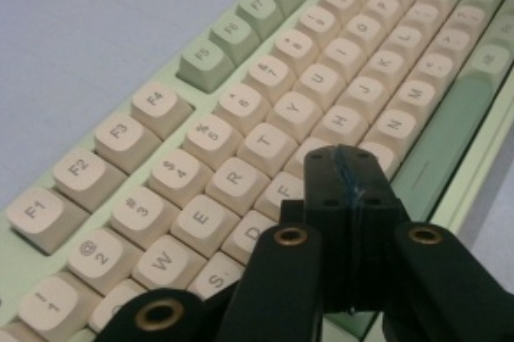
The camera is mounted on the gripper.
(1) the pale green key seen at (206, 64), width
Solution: Around 2.0 centimeters
